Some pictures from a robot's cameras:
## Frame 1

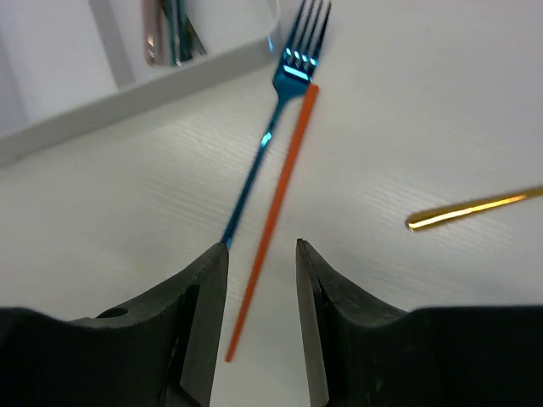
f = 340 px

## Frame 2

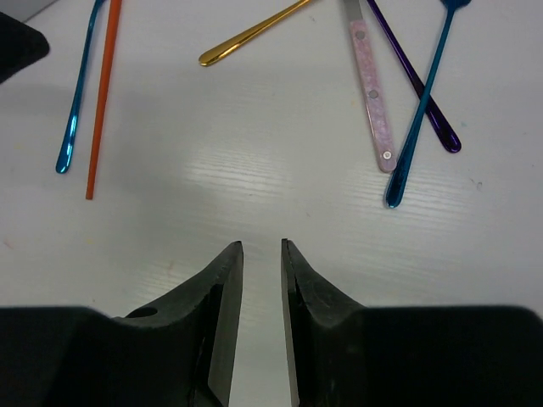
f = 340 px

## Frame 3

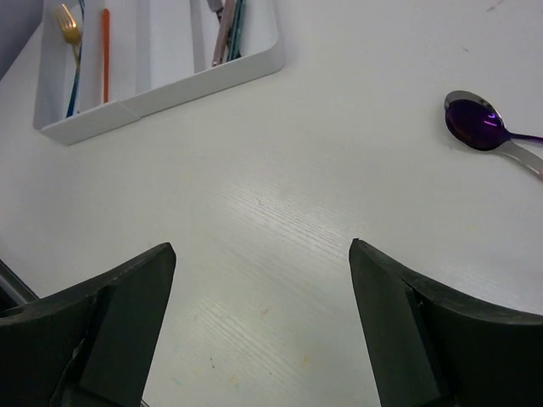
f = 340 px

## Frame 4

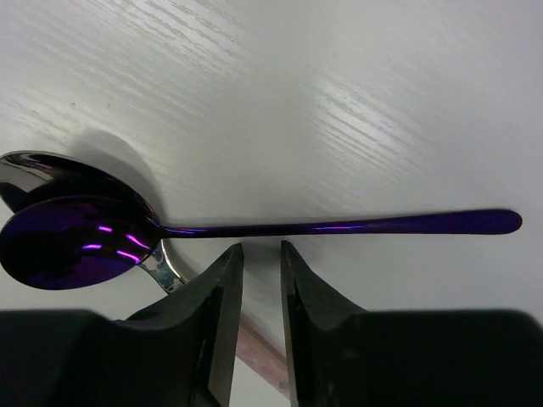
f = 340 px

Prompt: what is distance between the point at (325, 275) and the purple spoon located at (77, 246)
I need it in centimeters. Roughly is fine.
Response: 11 cm

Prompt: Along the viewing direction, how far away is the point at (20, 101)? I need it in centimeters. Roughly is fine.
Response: 13 cm

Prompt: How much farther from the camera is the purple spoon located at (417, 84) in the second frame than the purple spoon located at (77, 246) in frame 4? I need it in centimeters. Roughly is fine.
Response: 12 cm

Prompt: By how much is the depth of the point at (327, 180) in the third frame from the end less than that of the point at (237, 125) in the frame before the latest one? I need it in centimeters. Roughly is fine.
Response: 13 cm

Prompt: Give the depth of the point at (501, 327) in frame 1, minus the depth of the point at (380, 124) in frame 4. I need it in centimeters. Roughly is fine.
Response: -10 cm

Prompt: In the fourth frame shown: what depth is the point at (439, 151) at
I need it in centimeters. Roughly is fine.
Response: 14 cm

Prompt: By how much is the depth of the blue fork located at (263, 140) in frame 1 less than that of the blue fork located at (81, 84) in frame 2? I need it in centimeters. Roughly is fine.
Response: 7 cm

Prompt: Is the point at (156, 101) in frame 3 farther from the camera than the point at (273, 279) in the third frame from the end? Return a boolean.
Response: true

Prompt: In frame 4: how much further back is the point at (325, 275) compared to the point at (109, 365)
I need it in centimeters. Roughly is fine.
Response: 12 cm

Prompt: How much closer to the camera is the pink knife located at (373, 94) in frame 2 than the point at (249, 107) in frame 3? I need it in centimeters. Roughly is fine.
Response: 13 cm

